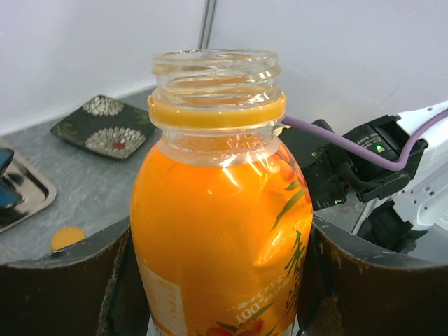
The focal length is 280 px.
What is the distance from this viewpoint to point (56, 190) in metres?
0.528

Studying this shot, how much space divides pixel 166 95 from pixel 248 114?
2.5 cm

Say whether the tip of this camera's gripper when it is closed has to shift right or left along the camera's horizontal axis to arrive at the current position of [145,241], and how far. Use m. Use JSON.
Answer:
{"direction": "left", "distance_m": 0.023}

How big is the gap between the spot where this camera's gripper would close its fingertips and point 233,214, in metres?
0.075

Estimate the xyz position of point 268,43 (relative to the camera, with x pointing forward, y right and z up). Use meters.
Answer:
(0.836, 0.123, 0.384)

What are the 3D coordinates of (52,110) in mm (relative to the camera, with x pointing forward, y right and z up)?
(676, -437, 146)

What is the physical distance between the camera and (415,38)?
62.2 centimetres

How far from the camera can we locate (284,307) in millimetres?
92

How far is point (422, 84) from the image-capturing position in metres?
0.652

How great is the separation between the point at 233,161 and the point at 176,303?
4.7cm

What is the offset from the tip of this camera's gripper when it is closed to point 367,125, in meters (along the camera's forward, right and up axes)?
(0.176, 0.168, 0.071)

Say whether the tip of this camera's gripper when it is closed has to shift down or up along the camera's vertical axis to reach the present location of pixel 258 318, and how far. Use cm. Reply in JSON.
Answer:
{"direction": "down", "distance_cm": 2.9}

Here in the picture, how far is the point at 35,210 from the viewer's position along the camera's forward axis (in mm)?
484

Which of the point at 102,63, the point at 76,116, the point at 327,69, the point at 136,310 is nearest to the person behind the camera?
the point at 136,310

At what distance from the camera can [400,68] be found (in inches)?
26.16

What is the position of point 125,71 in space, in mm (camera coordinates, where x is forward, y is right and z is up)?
(788, -296, 281)

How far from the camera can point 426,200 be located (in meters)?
0.456

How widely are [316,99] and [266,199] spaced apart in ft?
2.683

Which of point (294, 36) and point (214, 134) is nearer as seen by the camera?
point (214, 134)

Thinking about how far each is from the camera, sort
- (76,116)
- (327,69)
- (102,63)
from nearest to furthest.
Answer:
(76,116) < (102,63) < (327,69)

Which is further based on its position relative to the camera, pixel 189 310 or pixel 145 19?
pixel 145 19

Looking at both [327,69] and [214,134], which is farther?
[327,69]

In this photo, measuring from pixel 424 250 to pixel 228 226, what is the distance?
77.3cm

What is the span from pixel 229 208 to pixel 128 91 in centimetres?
84.2

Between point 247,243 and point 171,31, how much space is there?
0.900 meters

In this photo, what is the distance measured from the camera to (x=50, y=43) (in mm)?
592

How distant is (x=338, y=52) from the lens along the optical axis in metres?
0.732
